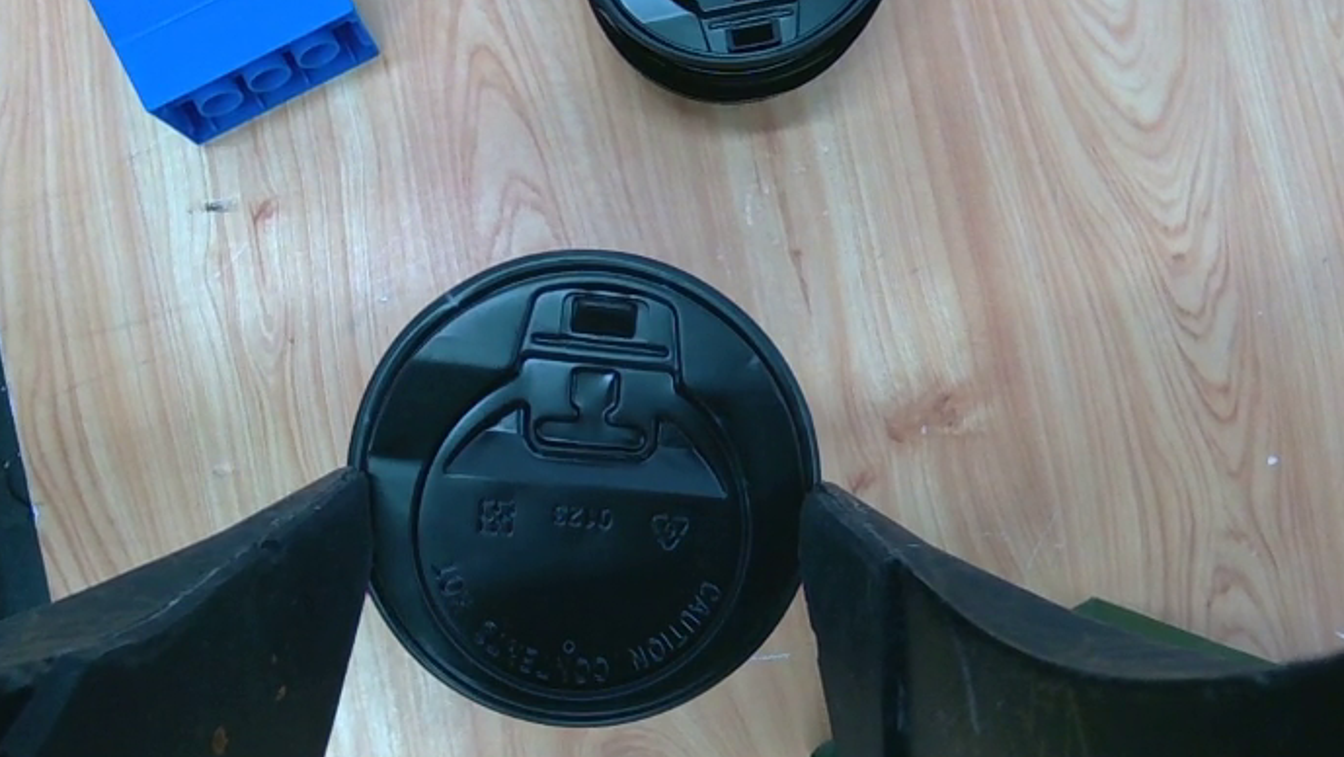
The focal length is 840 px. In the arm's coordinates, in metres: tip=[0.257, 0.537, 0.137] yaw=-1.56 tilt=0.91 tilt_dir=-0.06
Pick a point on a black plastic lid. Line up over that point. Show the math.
Black plastic lid: pixel (582, 443)
Where the gripper would land: (584, 492)
Gap right in the image ≈ -0.001 m
Gap up in the image ≈ 0.009 m
Image right, in the arm's axes = (cos(yaw), sin(yaw)) = (cos(-1.56), sin(-1.56)) = (0.011, -1.000)
Image up, in the arm's axes = (-sin(yaw), cos(yaw)) = (1.000, 0.011)
Move = gap right × image right + gap up × image up = -0.001 × (0.011, -1.000) + 0.009 × (1.000, 0.011) = (0.009, 0.001) m
New position = tip + move = (0.257, 0.537) + (0.009, 0.001) = (0.266, 0.538) m
Distance to move = √(0.009² + 0.001²) = 0.009 m
Lined up before moving (within 0.02 m)? 0.009 < 0.02, so yes
